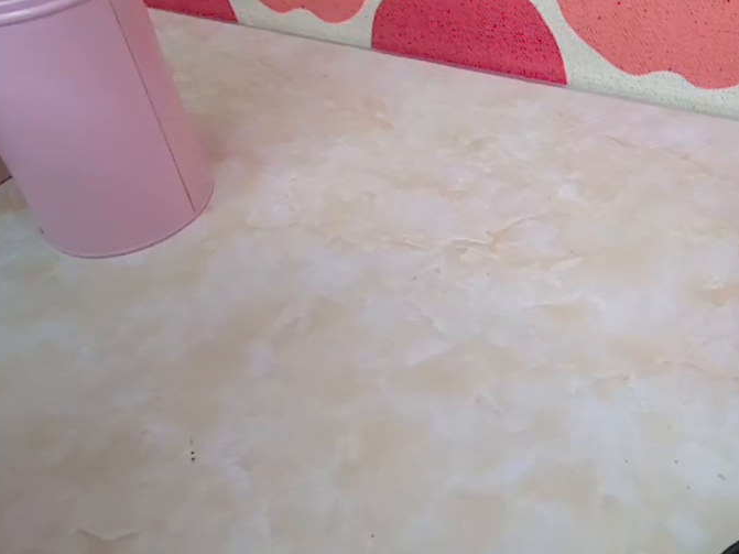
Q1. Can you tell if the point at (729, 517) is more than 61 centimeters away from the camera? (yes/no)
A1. no

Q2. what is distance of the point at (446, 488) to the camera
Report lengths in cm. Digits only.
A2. 32.2

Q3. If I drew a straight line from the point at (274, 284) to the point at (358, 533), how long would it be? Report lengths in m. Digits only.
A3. 0.167

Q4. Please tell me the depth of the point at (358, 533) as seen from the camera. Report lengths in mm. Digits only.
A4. 316

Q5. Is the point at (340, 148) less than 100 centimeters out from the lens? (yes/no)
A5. yes

